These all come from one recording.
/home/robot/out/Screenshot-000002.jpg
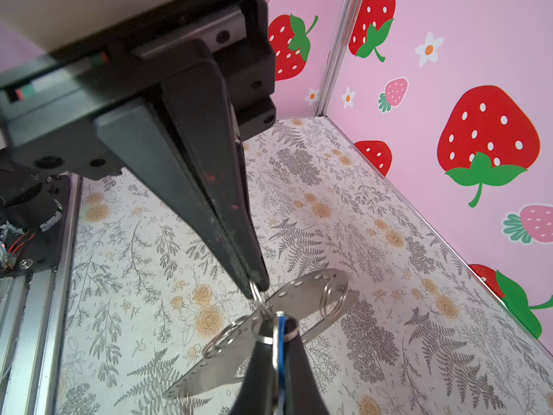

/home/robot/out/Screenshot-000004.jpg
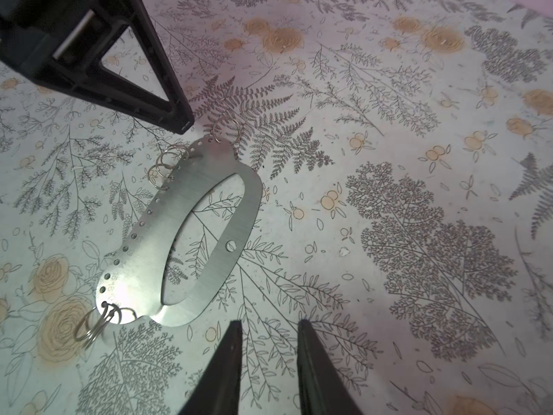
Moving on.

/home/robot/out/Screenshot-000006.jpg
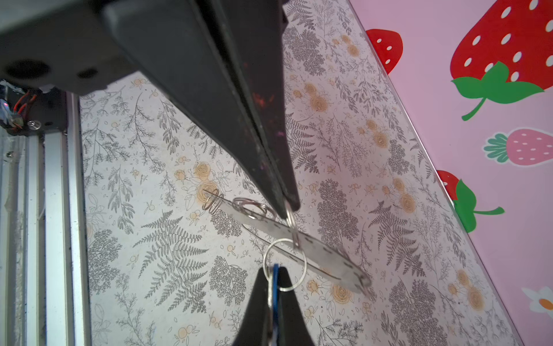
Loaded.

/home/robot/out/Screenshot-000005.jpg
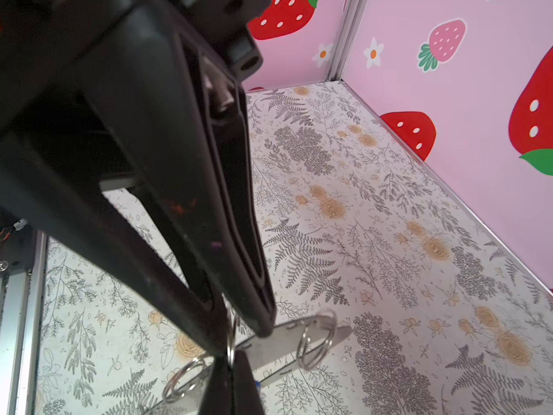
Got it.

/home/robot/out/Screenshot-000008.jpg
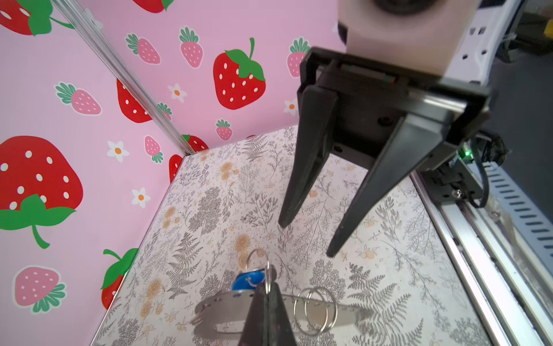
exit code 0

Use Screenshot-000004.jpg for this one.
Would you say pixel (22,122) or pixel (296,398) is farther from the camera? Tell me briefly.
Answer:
Comparing how far pixel (22,122) and pixel (296,398) are from the camera, the farther is pixel (22,122).
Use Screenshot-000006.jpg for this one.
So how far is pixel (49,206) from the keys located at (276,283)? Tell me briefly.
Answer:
A straight line from pixel (49,206) to the keys located at (276,283) would be 0.399 m long.
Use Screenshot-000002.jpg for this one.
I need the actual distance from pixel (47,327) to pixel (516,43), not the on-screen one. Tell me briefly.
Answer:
The real-world distance between pixel (47,327) and pixel (516,43) is approximately 0.848 m.
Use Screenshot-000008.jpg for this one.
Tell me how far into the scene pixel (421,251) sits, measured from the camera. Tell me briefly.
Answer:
Seen from the camera, pixel (421,251) lies at a depth of 0.315 m.
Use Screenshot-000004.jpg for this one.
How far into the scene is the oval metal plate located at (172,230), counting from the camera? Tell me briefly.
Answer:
The oval metal plate located at (172,230) appears at a camera distance of 0.177 m.
